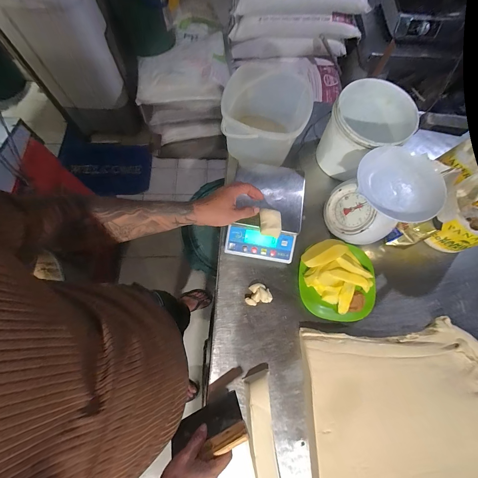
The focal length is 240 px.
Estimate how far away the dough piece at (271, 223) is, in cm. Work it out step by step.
Opposite edges: (270, 209), (270, 236)
Actual size: about 6.3 cm
Apparent size = 236 - 209 = 27 px
Depth = focal length * actual size / apparent size = 240 * 6.3 / 27 = 56.0 cm
